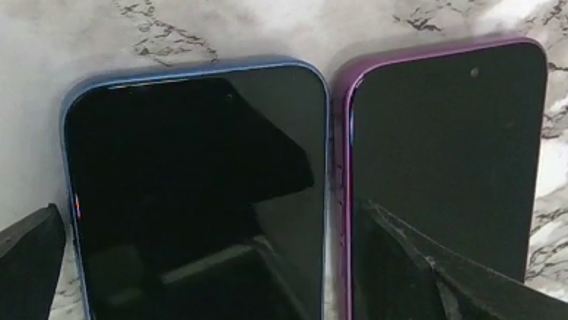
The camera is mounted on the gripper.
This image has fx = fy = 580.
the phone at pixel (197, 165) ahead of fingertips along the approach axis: 0.013 m
